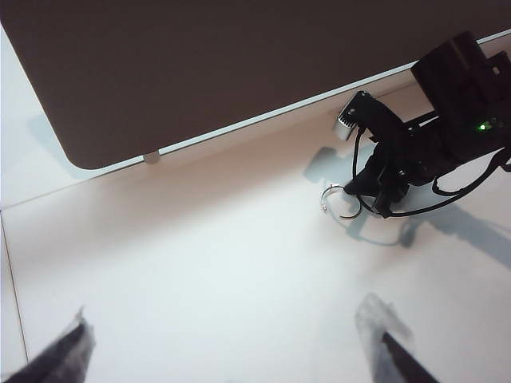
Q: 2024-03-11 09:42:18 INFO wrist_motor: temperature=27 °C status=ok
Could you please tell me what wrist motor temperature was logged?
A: The logged wrist motor temperature was 27 °C.
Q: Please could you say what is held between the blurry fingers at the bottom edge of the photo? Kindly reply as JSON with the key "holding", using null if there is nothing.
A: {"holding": null}
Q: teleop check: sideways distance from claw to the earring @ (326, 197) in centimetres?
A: Best guess: 9.5 centimetres right.
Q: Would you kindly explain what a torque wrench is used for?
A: A torque wrench is used to tighten a bolt or nut to a specific torque.
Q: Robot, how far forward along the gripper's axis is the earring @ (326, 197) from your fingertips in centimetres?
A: The earring @ (326, 197) is 36.9 centimetres ahead.
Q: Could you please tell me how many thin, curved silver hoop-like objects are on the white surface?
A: There is one thin, curved silver hoop-like object.
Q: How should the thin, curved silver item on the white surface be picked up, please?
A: Pinch it gently, without bending it.
